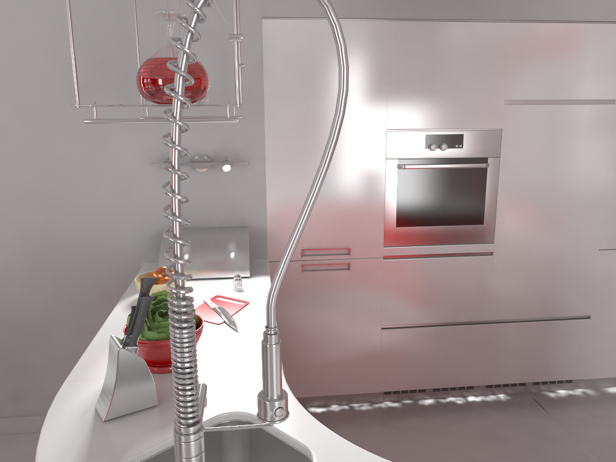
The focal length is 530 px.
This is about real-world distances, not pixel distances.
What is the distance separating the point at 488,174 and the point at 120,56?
1.88m

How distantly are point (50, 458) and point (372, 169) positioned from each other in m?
1.93

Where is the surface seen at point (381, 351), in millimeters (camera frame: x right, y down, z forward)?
(396, 654, 2893)

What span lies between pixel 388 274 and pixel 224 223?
0.89 m

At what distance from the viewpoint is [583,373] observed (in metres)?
3.06

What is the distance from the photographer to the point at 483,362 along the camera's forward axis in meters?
2.98

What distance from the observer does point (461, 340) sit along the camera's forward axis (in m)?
2.93

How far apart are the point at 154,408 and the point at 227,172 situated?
1449 mm

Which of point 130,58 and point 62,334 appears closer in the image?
point 130,58

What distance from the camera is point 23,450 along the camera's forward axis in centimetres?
261

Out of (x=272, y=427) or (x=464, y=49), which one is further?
(x=464, y=49)

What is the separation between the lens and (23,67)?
2394 mm

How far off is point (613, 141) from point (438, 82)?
100 centimetres

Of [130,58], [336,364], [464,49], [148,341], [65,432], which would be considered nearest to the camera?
[65,432]

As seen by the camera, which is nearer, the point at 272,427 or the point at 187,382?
the point at 187,382

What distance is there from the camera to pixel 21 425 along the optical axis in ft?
8.98

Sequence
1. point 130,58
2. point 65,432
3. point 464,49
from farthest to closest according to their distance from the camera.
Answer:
1. point 464,49
2. point 130,58
3. point 65,432

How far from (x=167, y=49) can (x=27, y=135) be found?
1.27 meters

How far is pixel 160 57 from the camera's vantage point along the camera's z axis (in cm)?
152

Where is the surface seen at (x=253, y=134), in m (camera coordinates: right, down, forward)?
(-0.26, -0.47, 2.57)

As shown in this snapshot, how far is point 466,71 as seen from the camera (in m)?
2.62

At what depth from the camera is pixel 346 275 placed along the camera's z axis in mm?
2776

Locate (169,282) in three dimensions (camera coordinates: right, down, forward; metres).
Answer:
(-0.18, 0.07, 0.69)
